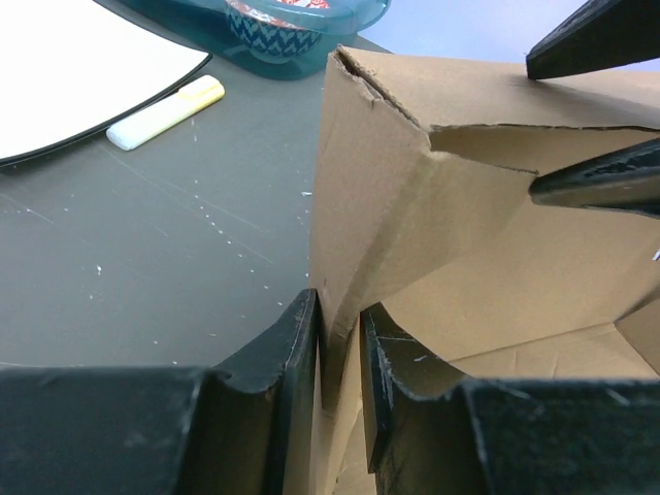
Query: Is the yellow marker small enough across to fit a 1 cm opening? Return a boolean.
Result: False
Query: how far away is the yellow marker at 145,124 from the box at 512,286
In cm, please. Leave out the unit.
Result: 29.1
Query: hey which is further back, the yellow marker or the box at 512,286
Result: yellow marker
